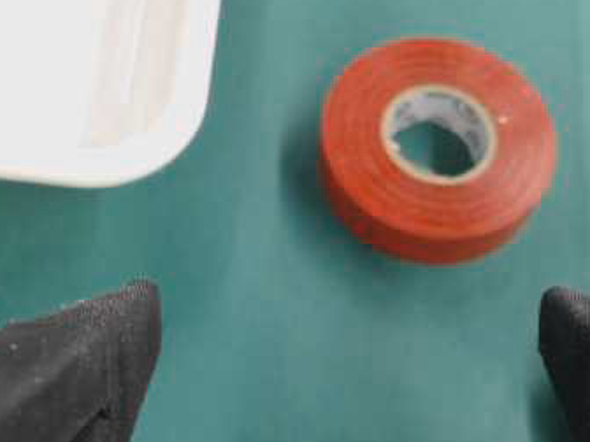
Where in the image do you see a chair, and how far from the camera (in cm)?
This photo doesn't show any chair.
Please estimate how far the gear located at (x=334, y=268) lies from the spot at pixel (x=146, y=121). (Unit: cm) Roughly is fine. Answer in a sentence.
I don't see a gear.
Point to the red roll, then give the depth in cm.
(x=436, y=148), 36 centimetres
